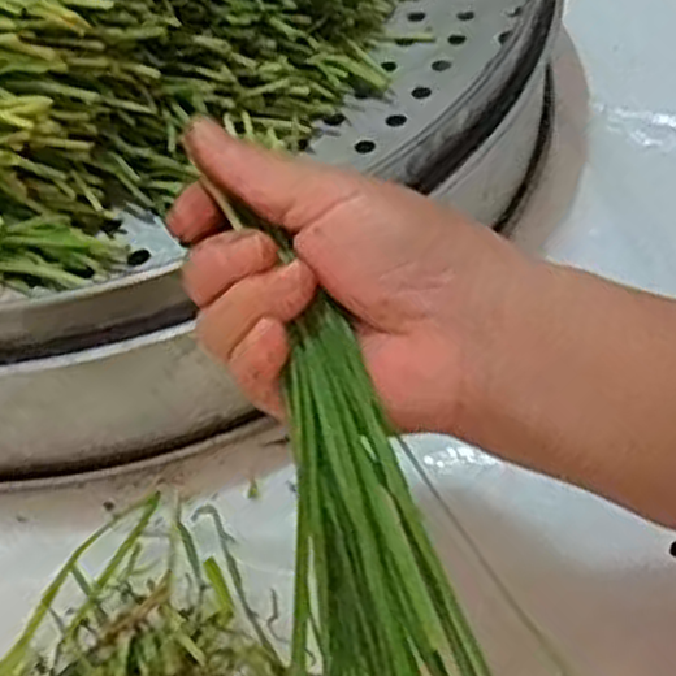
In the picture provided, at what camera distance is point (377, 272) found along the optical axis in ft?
0.94

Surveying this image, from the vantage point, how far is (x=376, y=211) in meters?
0.29

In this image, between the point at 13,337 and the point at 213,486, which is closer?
the point at 13,337

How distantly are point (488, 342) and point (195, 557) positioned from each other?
7.29 inches

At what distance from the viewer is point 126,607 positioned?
0.42 metres

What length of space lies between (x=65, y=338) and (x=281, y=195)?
142 millimetres

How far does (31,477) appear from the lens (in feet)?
1.53

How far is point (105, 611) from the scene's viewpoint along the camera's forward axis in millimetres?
417

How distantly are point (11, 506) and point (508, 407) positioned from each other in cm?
25.9

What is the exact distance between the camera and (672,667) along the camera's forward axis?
0.40 meters

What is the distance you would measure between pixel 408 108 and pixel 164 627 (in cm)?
25.4

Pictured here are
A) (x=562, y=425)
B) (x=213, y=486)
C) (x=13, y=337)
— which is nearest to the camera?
(x=562, y=425)

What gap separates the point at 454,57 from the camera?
1.633ft

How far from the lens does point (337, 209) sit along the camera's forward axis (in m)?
0.29

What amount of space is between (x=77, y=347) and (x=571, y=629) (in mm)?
221

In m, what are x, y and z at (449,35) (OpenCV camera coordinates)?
(0.059, -0.160, 0.510)

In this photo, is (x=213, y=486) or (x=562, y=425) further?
(x=213, y=486)

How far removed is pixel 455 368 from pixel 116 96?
24.5cm

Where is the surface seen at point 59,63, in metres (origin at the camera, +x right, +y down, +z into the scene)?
(-0.118, -0.117, 0.423)

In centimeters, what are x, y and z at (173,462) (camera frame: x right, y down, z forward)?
(-7.2, 5.4, 46.4)

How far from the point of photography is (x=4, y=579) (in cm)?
43.4

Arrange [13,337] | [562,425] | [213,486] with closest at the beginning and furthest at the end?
[562,425]
[13,337]
[213,486]
